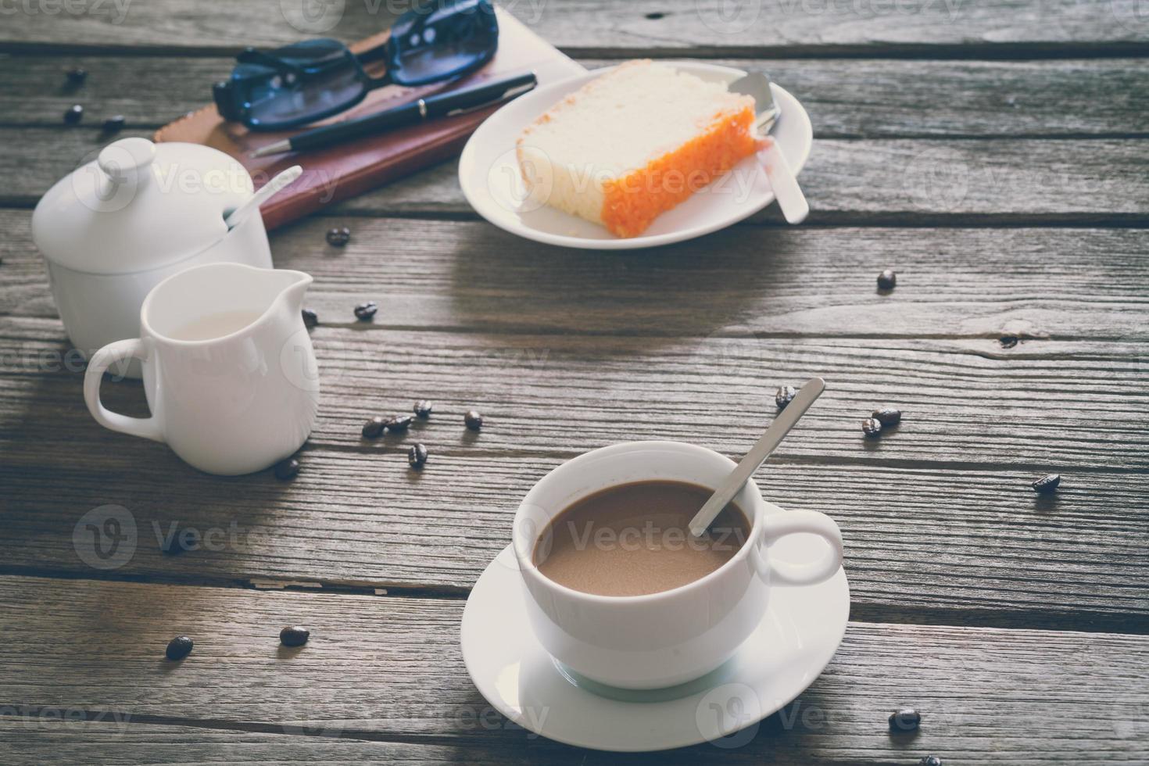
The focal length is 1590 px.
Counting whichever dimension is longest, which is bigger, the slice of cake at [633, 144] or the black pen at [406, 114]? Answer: The black pen
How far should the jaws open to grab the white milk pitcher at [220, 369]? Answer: 8.8 centimeters
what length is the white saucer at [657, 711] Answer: 12.5 centimeters
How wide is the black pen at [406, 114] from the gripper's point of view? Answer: 1.0 centimeters
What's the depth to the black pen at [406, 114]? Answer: 84.5 centimeters
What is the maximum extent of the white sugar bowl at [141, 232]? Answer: 9.8 centimeters
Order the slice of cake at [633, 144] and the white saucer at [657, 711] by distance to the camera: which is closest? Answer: The white saucer
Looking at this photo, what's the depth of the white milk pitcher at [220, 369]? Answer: 63.2 centimeters
